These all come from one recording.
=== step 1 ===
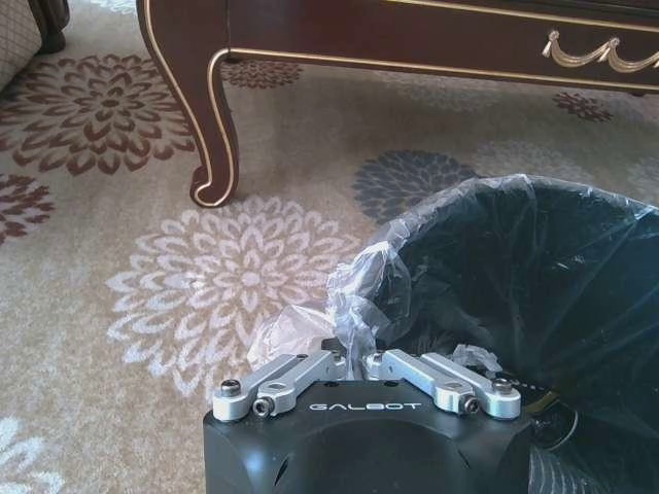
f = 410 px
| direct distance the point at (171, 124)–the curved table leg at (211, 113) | 39.2 centimetres |
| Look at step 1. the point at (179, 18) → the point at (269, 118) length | 52.1 centimetres |
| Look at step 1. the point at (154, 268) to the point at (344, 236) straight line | 35.6 centimetres |
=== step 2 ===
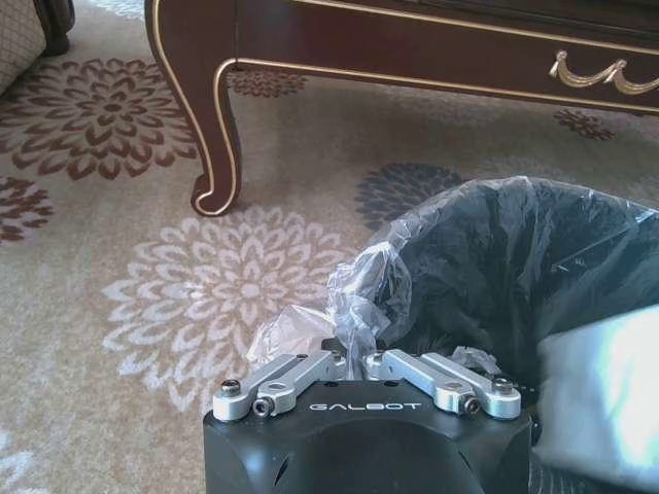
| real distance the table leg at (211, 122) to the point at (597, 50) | 63.0 centimetres |
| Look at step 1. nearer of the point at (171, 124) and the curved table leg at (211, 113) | the curved table leg at (211, 113) |
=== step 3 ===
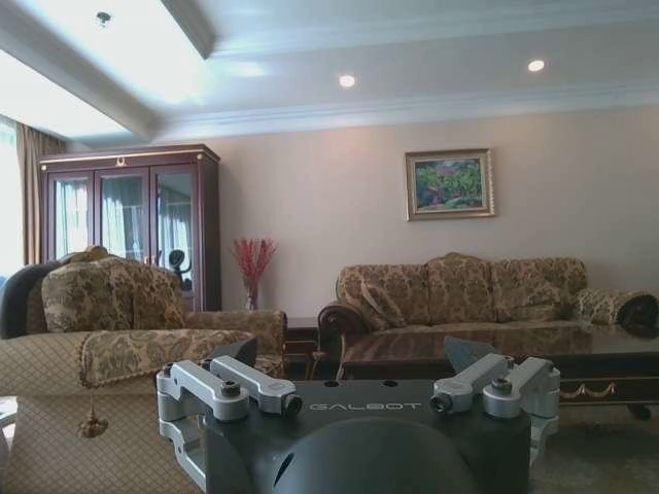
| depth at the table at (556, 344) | 180.5 centimetres |
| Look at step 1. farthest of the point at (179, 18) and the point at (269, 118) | the point at (269, 118) |
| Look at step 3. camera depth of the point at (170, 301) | 226.1 centimetres |
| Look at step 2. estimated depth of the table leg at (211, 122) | 66.7 centimetres |
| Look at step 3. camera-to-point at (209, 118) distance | 398.6 centimetres |
